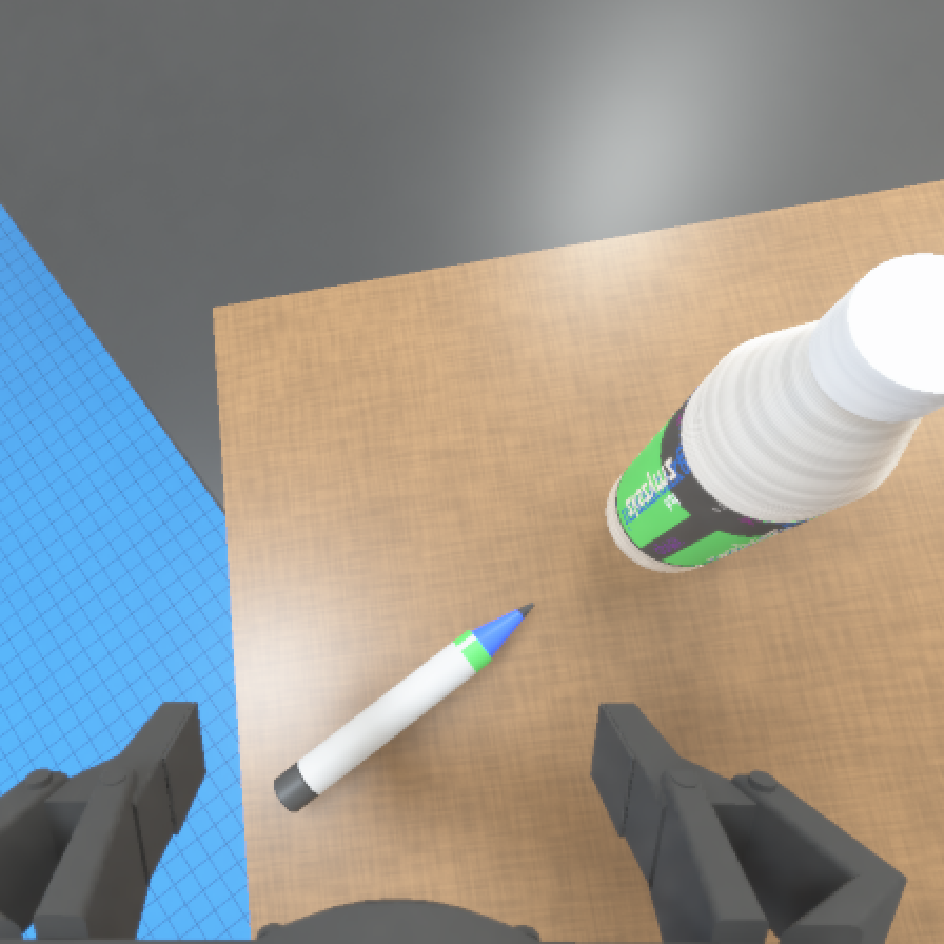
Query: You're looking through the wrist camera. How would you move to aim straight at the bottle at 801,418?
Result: 3.6 inches to the right and 3.1 inches up in the gripper's own frame.
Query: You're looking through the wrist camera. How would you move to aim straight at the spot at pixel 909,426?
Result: 4.4 inches to the right and 3.0 inches up in the gripper's own frame.
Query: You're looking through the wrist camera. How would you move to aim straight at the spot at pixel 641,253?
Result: 4.5 inches to the right and 5.4 inches up in the gripper's own frame.
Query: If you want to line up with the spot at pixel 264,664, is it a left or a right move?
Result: My answer: left.
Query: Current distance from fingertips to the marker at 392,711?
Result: Close to 3.2 inches.
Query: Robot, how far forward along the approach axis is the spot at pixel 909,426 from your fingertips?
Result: It's 0.3 inches.
